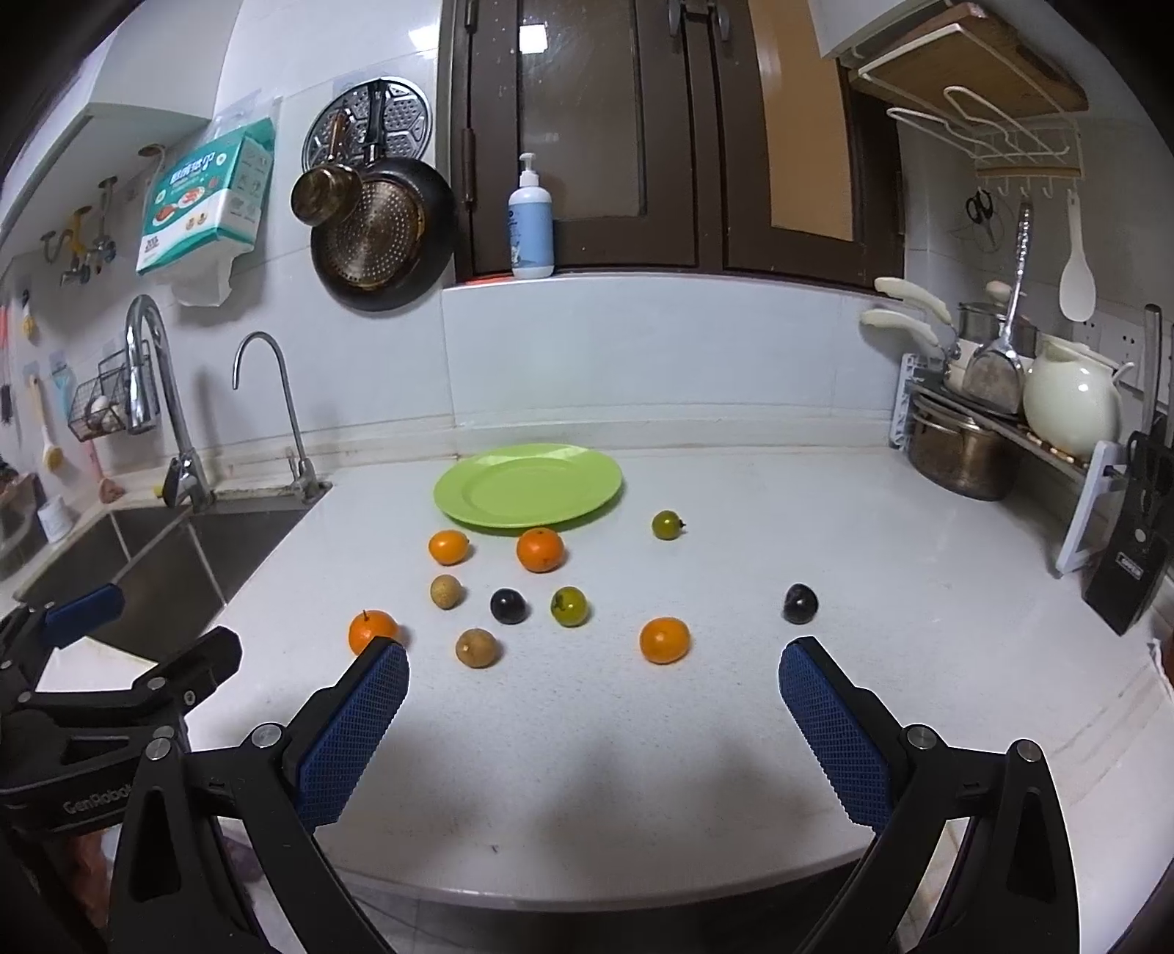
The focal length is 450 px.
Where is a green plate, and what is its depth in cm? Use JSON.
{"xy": [523, 485], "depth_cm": 54.0}
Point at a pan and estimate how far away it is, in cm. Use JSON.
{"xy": [381, 256], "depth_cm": 47.8}
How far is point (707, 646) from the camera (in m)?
0.31
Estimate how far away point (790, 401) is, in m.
0.64
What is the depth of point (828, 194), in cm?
54.0
